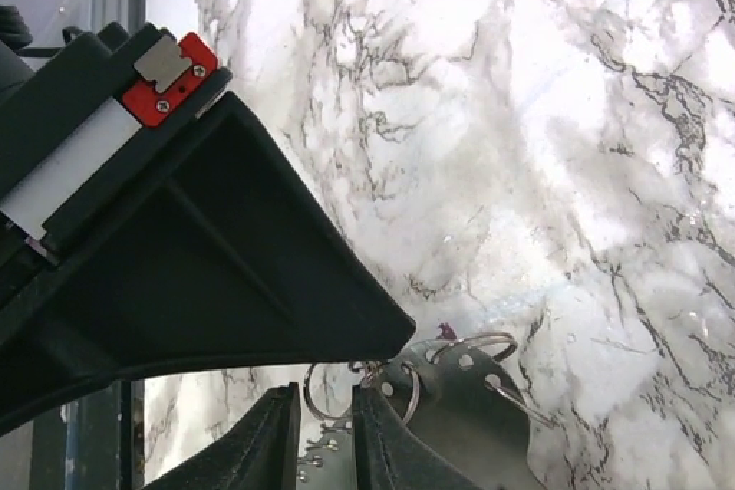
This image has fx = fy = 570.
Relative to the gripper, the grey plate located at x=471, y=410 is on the right.
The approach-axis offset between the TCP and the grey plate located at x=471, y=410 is 0.8 cm.
